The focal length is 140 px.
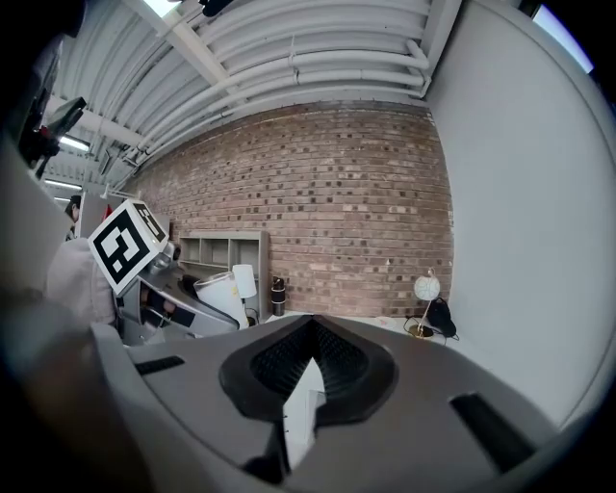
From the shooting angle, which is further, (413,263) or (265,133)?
(265,133)

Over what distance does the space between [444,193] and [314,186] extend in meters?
0.955

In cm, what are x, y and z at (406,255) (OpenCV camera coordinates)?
(62.3, 6.3, 87.3)

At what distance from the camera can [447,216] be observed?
80.9cm

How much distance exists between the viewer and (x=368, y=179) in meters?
0.913

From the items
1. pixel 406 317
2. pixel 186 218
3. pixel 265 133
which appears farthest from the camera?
pixel 186 218

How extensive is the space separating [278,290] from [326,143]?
1.103 meters

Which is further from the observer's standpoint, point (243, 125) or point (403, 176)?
point (243, 125)

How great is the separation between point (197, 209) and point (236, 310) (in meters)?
1.521

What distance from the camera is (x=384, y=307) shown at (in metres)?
0.900

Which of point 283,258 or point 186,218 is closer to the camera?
point 283,258

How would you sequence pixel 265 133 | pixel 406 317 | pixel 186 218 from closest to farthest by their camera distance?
1. pixel 406 317
2. pixel 265 133
3. pixel 186 218

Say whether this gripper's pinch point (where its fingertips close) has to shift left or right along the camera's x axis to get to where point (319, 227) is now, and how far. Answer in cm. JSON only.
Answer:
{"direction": "right", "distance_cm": 4.9}

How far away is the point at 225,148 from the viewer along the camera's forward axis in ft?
3.713

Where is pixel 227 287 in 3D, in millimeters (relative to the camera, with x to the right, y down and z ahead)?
(-103, 50, 158)

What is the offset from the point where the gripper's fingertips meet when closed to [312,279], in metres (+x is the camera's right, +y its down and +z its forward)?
(0.003, 0.179, 0.882)

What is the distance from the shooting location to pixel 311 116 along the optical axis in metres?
0.980

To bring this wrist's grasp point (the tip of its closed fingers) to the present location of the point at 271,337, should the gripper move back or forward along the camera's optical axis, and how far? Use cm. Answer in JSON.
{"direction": "back", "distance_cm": 3.5}

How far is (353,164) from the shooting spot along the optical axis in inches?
36.56

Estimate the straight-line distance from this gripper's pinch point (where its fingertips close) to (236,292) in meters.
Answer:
0.111

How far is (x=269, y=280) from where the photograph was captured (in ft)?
3.383

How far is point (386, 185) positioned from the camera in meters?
0.891

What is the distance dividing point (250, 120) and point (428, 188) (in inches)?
64.75

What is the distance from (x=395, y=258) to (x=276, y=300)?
827 millimetres

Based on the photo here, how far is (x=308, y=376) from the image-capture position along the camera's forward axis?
1.535ft

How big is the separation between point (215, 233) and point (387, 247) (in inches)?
48.35

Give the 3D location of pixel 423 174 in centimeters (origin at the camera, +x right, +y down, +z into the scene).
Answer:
(78.7, -51.1, 83.6)
